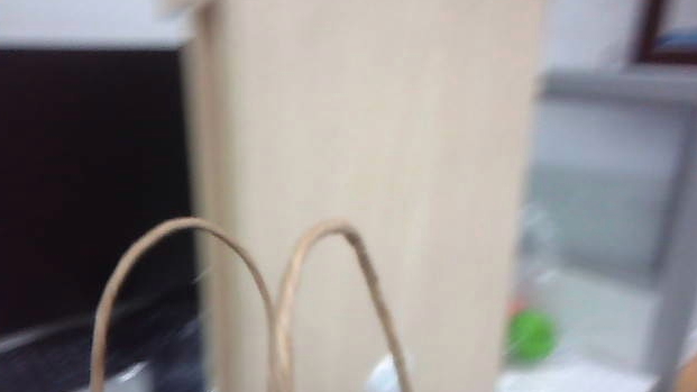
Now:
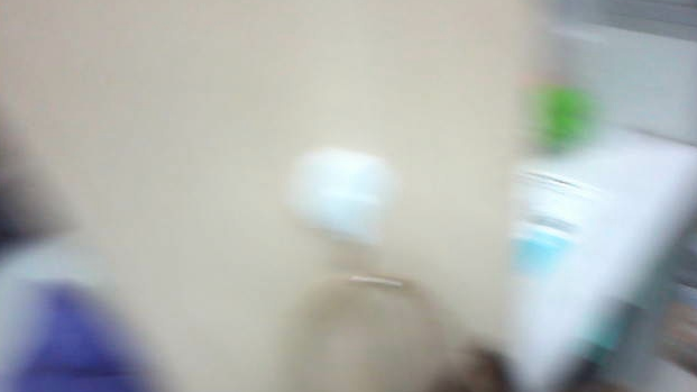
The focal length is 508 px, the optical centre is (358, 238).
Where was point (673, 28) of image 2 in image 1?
[612, 278]
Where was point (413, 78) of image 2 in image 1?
[433, 320]
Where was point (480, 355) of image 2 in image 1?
out of view
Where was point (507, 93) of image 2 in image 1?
[485, 331]
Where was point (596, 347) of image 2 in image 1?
out of view
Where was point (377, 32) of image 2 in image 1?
[418, 297]
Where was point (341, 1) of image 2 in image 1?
[403, 283]
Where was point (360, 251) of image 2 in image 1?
out of view
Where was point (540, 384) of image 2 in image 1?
out of view
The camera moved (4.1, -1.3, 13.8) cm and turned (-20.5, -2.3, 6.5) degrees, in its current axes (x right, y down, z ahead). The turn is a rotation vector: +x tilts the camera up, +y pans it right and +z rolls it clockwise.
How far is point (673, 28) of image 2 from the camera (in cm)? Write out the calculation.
Match in image 1: (612, 278)
Lens distortion: small
Corrected for the turn = (612, 278) rotated by (20.5, 2.3, -6.5) degrees = (644, 58)
Disparity in y = 58 - 28 = 30 px
Pixels from centre = 58 - 238 = -180 px
Depth = (focal length × move down - pixels from centre × move ahead) / disparity = (508 × (-1.3) - (-180) × 13.8) / 30 = (-660.4 - (-2484)) / 30 = 1823.6 / 30 = 60.8 cm
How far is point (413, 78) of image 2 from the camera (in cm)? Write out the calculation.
Match in image 1: (433, 320)
Lens distortion: small
Corrected for the turn = (433, 320) rotated by (20.5, 2.3, -6.5) degrees = (453, 126)
Disparity in y = 126 - 78 = 48 px
Pixels from centre = 126 - 238 = -112 px
Depth = (focal length × move down - pixels from centre × move ahead) / disparity = (508 × (-1.3) - (-112) × 13.8) / 48 = (-660.4 - (-1545.6)) / 48 = 885.2 / 48 = 18.4 cm
